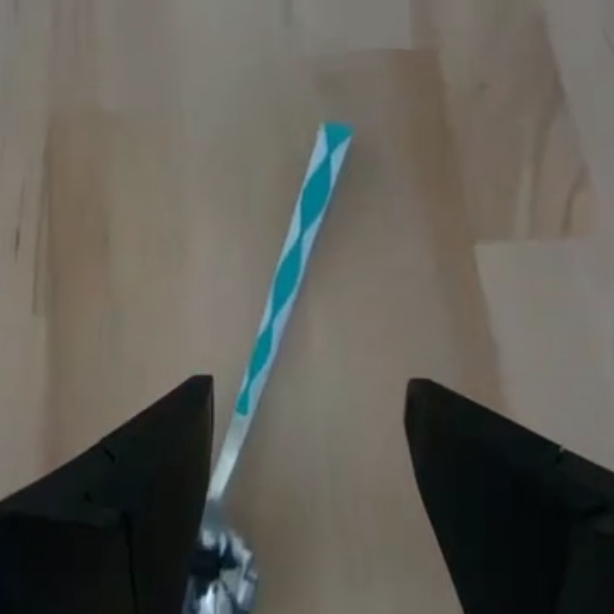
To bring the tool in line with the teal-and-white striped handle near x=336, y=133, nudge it right.
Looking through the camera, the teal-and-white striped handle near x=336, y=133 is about 7.0 in away.
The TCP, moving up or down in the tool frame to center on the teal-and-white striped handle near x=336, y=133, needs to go 1.9 in up.
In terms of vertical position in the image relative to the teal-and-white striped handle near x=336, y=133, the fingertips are further down.
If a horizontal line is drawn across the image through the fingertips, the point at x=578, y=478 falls below it.
